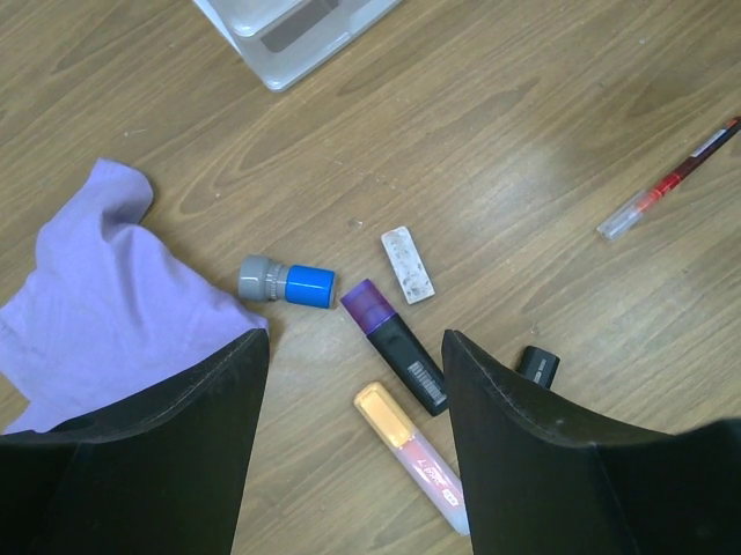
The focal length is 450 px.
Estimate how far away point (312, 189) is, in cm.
34.6
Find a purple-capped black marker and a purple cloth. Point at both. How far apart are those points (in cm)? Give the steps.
Purple-capped black marker: pixel (384, 328), depth ~ 31.4 cm
Purple cloth: pixel (111, 317), depth ~ 30.5 cm
Gap across the image ~ 18.6 cm
Depth gap = 31.4 - 30.5 = 0.9 cm
Total distance = sqrt(gap across the image**2 + depth gap**2) = sqrt(18.6**2 + 0.9**2) = 18.6 cm
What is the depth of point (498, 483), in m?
0.084
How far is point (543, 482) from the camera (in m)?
0.062
